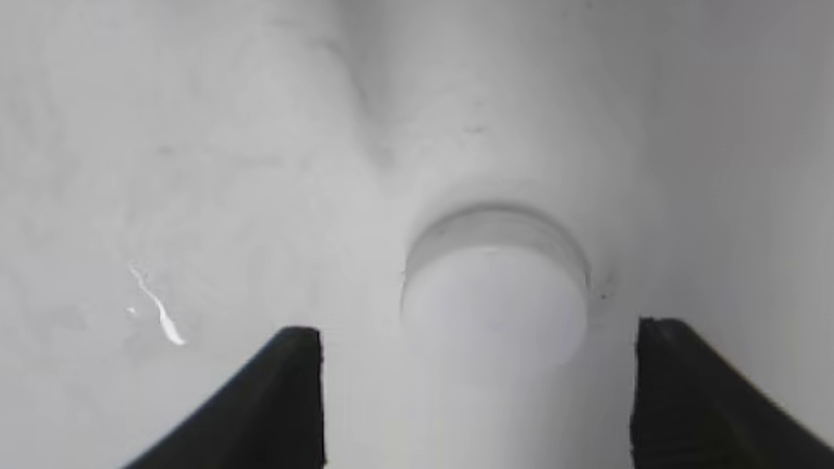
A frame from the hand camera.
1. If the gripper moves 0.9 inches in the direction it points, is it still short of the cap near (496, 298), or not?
yes
